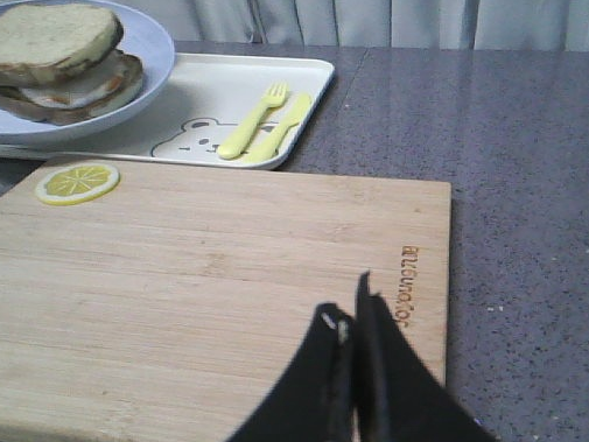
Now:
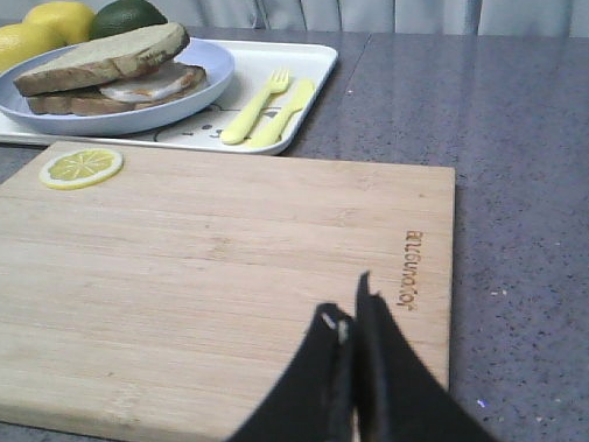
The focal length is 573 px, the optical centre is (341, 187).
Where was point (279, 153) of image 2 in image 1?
[275, 168]
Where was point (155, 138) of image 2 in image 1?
[152, 153]
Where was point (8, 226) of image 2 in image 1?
[3, 243]
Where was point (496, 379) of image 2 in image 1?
[492, 397]
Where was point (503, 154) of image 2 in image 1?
[499, 168]
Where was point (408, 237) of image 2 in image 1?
[404, 252]
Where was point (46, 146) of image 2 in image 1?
[43, 161]
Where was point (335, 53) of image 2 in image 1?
[331, 67]
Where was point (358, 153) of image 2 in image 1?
[355, 167]
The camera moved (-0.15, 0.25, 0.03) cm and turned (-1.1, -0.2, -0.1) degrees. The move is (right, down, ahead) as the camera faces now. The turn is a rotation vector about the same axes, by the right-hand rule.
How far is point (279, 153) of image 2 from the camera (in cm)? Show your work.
In image 1: (275, 168)
Lens distortion: small
Without the rotation = (275, 168) rotated by (1.1, 0.2, 0.1) degrees = (277, 157)
Shift in y = 157 - 153 = 4 px, too small to triangulate
Depth by eye ≈ 48.8 cm
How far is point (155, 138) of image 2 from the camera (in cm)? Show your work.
In image 1: (152, 153)
Lens distortion: small
Without the rotation = (152, 153) rotated by (1.1, 0.2, 0.1) degrees = (154, 142)
Shift in y = 142 - 138 = 4 px, too small to triangulate
Depth by eye ≈ 51.0 cm
